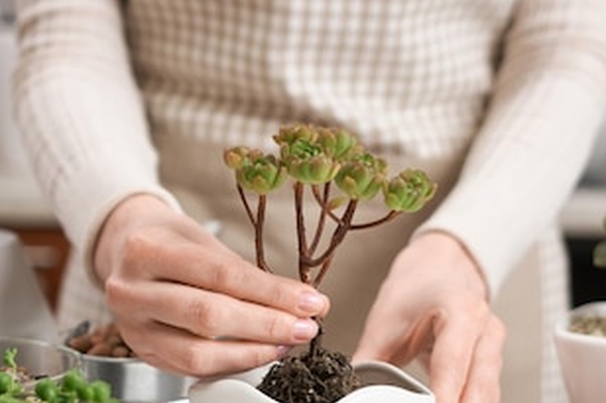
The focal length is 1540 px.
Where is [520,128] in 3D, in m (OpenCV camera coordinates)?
(0.19, -0.06, 1.32)

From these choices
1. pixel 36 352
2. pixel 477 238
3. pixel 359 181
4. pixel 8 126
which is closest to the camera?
pixel 359 181

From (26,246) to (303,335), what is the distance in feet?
4.98

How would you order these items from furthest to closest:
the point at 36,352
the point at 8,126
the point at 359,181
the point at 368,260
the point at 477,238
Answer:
1. the point at 8,126
2. the point at 368,260
3. the point at 477,238
4. the point at 36,352
5. the point at 359,181

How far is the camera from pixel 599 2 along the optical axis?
143 centimetres

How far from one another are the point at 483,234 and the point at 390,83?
307mm

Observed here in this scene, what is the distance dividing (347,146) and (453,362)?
21cm

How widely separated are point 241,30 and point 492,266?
0.39m

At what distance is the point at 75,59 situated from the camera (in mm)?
1342

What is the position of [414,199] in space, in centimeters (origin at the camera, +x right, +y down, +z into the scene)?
(6, 0, 82)

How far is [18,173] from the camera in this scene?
2.46 m

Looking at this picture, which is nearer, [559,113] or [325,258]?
[325,258]

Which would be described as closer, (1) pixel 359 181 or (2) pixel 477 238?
(1) pixel 359 181

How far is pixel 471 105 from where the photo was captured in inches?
59.1

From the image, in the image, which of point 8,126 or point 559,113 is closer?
point 559,113

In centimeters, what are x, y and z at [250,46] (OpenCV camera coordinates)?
(-5, -14, 144)

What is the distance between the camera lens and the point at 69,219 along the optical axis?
1228 mm

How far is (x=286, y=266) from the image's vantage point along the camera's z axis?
4.80 feet

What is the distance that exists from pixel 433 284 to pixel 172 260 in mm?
214

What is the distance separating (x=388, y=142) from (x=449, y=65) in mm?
98

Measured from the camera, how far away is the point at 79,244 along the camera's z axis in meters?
1.20

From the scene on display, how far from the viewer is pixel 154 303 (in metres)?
0.95

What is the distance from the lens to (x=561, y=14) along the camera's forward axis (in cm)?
143
